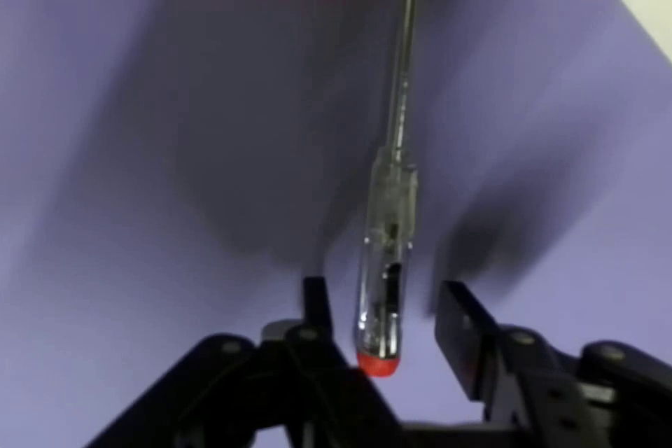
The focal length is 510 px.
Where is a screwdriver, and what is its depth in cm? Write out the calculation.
Pixel: (390, 209)
Endpoints: (369, 185), (417, 191)
Span in the image = √((417 − 369)² + (191 − 185)²) = 48 px
Physical span ≈ 1.6 cm
Depth = focal length × physical span / span in the image = 510 × 1.6 / 48 = 17.0 cm
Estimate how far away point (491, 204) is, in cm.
17.3
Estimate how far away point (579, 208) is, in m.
0.174
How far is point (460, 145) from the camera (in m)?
0.167
